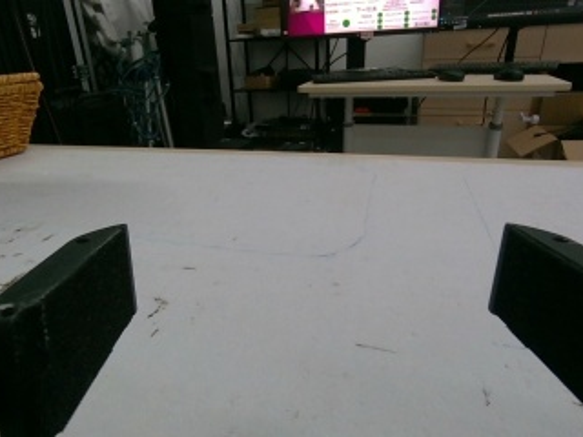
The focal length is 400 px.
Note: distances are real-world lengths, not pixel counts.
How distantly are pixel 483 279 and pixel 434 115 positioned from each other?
2.271 metres

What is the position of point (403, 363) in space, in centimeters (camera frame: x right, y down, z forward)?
(4.1, 5.4, 14.8)

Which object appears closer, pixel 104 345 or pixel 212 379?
pixel 104 345

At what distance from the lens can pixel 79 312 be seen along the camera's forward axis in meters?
0.070

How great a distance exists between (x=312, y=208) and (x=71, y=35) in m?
2.421

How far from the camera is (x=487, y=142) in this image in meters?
1.611

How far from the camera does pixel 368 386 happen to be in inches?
5.45

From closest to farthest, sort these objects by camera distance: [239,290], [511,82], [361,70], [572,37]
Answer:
[239,290] < [511,82] < [361,70] < [572,37]

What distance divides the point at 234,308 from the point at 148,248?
85mm

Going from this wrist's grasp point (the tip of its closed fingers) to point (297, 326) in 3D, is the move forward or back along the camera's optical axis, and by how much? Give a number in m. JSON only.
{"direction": "forward", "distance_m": 0.055}

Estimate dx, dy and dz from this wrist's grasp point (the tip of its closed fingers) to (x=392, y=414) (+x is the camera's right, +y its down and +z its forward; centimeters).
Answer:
(2.8, 5.6, 1.5)

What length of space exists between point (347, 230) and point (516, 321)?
163 millimetres

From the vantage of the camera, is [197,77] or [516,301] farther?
[197,77]

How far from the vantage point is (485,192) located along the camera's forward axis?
11.90 inches

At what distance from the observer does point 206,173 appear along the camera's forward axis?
1.214 feet

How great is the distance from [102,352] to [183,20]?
2443 mm

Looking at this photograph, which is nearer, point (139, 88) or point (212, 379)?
point (212, 379)

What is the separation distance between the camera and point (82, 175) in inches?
15.03

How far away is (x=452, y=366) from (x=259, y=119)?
131.84 inches

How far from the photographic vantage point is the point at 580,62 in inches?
80.11

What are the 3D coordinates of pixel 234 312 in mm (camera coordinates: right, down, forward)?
(-26, 42, 178)

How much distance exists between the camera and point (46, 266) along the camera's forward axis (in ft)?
0.232

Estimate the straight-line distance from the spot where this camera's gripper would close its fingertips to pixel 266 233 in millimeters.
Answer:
137

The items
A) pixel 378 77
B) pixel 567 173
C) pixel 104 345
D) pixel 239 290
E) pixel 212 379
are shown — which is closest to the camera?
pixel 104 345

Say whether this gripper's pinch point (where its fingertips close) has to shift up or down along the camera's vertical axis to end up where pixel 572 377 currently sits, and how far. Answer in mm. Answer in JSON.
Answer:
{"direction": "down", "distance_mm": 23}

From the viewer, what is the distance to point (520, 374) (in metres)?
0.142

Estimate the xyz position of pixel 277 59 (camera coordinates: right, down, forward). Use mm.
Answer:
(-114, -1300, 3216)
